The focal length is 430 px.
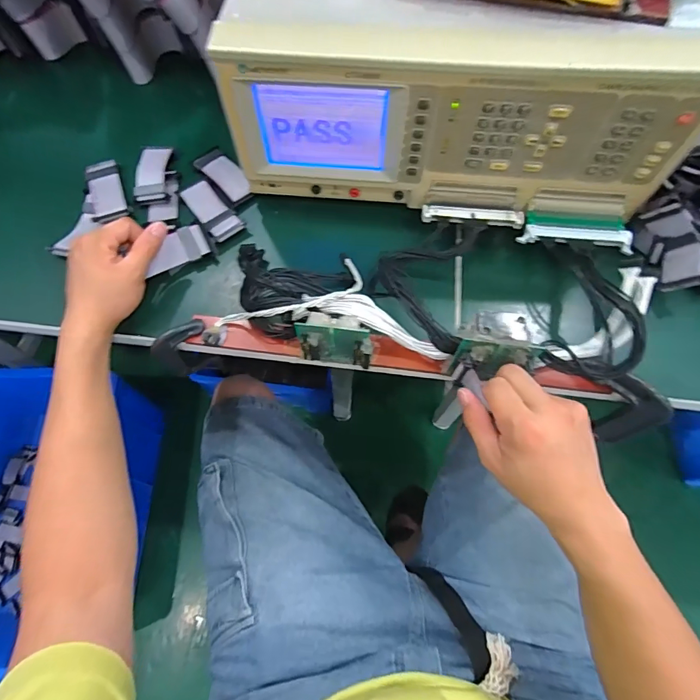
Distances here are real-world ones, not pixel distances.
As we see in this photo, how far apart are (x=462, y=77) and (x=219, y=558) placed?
21.67 inches

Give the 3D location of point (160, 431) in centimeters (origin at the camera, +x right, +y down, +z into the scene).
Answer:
(-53.3, 22.5, 119.9)

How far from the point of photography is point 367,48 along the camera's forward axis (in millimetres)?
360

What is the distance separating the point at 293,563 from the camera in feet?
1.608

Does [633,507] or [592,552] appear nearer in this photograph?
[592,552]

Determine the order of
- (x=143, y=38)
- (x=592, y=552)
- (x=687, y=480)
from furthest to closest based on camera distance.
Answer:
(x=687, y=480) → (x=143, y=38) → (x=592, y=552)

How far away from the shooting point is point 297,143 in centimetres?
43.0

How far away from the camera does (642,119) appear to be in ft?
1.202

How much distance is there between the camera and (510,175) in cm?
43.3

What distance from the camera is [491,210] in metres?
0.458

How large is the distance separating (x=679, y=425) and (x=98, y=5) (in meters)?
1.416

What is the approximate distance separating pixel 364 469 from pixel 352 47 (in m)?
0.927

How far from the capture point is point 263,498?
536 mm

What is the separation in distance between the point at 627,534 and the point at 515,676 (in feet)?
0.650

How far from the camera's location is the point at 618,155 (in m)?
0.402

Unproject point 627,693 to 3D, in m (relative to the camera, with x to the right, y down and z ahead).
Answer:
(0.213, 0.263, 0.351)

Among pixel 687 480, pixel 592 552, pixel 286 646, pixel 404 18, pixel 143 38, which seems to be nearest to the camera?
pixel 592 552

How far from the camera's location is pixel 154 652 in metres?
0.996

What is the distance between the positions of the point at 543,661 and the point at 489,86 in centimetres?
53.6

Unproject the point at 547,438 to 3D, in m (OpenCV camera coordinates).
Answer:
(0.143, 0.063, 0.322)

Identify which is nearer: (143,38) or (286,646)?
(286,646)

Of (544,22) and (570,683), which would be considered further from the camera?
(570,683)

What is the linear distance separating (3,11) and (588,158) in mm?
772
